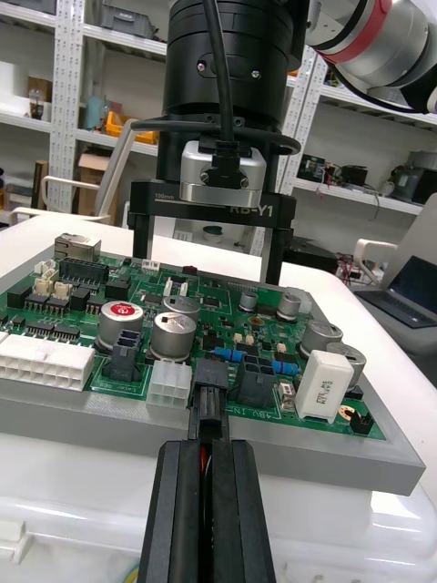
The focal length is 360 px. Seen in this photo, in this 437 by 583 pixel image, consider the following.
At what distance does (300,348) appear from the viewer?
184 mm

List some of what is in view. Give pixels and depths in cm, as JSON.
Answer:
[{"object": "brushed metal block", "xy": [222, 194], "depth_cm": 18.5}, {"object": "small black plastic plug", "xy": [211, 393], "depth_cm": 12.2}]

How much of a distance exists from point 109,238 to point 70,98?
1.833 meters

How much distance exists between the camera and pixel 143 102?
2499 millimetres

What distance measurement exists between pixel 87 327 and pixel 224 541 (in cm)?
11.8

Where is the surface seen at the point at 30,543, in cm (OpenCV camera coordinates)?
(-7.1, 9.8, 13.6)

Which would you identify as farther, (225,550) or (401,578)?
(401,578)

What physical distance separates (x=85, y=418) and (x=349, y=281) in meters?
2.830

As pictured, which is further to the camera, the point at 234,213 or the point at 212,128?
the point at 234,213

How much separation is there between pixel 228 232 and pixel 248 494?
9.190 ft

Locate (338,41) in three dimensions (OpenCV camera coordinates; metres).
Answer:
(0.104, -0.210, 0.298)

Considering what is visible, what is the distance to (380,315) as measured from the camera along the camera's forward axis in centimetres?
142.5

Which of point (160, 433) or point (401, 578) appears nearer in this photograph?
point (160, 433)

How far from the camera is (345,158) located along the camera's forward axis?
279.3 cm

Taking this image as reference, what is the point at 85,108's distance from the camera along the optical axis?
2294 millimetres

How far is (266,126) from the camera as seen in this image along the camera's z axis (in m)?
0.241

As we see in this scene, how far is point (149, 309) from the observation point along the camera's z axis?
0.198 m

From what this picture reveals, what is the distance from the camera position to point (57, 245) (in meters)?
0.233
